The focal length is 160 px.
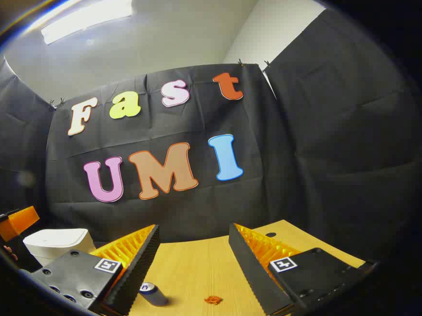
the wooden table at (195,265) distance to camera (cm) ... 50.0
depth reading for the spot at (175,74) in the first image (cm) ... 106.3
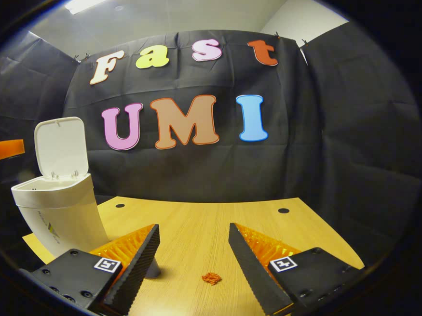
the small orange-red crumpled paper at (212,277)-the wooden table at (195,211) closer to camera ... small orange-red crumpled paper
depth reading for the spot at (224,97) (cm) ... 85.7
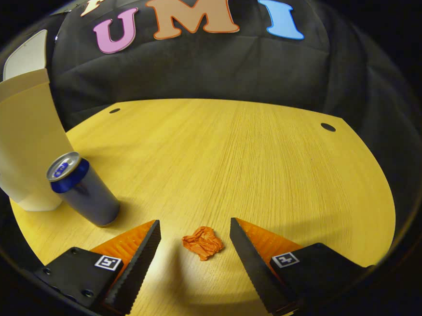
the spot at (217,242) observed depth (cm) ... 15.2
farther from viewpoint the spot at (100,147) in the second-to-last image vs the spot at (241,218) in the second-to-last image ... spot at (100,147) in the second-to-last image
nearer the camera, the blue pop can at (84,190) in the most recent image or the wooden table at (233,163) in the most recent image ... blue pop can
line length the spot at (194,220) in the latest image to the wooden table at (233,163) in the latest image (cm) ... 13.4
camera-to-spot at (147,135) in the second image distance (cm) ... 85.9
